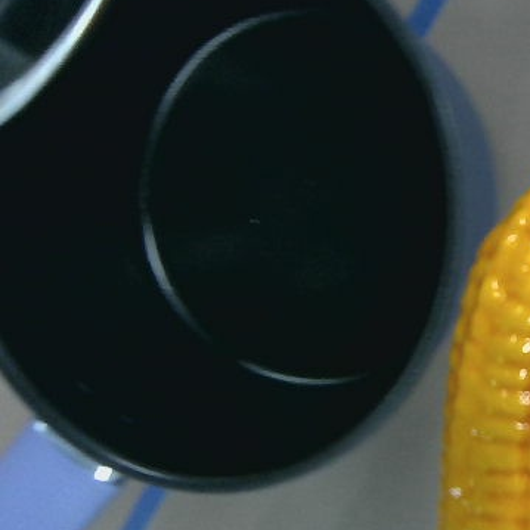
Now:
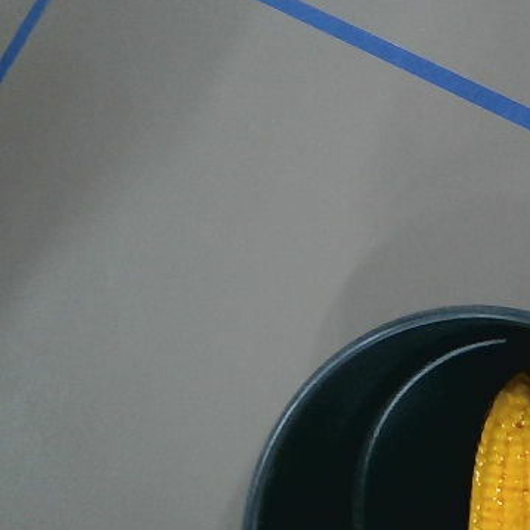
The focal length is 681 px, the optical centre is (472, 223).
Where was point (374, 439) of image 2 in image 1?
[154, 119]
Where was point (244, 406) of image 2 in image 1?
hidden
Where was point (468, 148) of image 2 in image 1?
out of view
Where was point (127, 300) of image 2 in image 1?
out of view
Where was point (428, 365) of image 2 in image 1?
[211, 37]
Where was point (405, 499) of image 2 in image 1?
[187, 184]
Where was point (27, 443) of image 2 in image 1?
out of view
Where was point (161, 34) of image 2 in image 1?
out of view
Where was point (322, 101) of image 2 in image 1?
out of view
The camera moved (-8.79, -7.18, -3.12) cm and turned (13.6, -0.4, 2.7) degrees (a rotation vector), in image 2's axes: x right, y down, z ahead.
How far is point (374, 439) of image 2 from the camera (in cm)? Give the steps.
Match in image 1: (154, 119)
Lens distortion: small
Corrected for the turn = (154, 119) rotated by (-13.6, 0.4, -2.7) degrees = (161, 296)
Parallax in x = 161 - 374 = -213 px
Pixels from centre = 161 - 472 = -311 px
Depth = (focal length * move right - pixels from centre * move ahead) / parallax = (681 * (-8.79) - (-311) * (-3.12)) / (-213) = (-5985.99 - 970.32) / (-213) = -6956.31 / (-213) = 32.7 cm
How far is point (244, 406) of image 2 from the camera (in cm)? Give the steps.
Match in image 1: hidden, so can't triangulate
Estimated depth ≈ 35.0 cm
